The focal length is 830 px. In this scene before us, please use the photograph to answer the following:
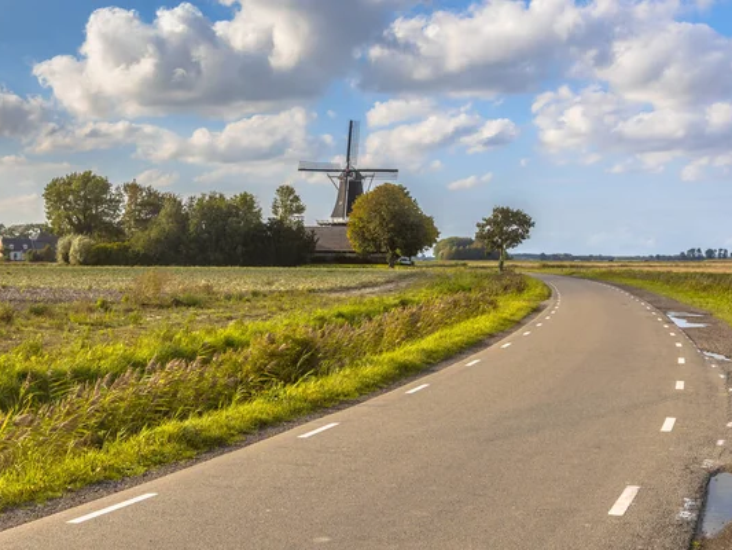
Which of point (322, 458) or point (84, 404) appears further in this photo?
point (84, 404)

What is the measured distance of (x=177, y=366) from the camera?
12.9 m

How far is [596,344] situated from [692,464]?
12205 mm

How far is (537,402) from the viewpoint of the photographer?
39.5 feet

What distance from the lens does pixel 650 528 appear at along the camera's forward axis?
20.4 feet

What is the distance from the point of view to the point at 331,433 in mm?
9959

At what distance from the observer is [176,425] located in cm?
998

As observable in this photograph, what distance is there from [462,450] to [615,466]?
1.59 metres

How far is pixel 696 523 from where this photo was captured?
253 inches

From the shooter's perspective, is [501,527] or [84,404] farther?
[84,404]

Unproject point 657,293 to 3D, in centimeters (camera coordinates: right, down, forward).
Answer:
(1680, 107, 4819)

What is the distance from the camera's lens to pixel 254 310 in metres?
35.9

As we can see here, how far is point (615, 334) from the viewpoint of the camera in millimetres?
22743

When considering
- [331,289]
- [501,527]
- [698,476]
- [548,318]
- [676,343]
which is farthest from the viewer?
[331,289]

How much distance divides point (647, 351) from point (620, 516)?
13.1m

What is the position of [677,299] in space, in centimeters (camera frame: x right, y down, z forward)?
(1586, 122, 4250)

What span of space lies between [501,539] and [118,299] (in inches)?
1493

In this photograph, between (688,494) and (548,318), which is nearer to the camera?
(688,494)

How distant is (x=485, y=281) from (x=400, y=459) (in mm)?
44561

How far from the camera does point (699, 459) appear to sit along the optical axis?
28.0 ft

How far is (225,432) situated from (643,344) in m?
13.4

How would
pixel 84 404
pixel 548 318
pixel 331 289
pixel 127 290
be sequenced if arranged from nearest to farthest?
pixel 84 404
pixel 548 318
pixel 127 290
pixel 331 289

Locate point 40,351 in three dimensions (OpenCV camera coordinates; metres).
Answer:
(-7.13, 1.67, 18.21)
